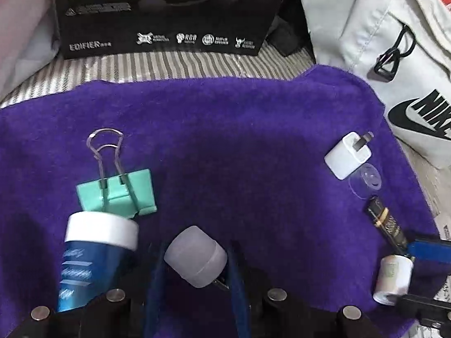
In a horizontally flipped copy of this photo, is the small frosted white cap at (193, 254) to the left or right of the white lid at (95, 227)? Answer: Left.
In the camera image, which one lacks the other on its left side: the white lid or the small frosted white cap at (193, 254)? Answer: The white lid.
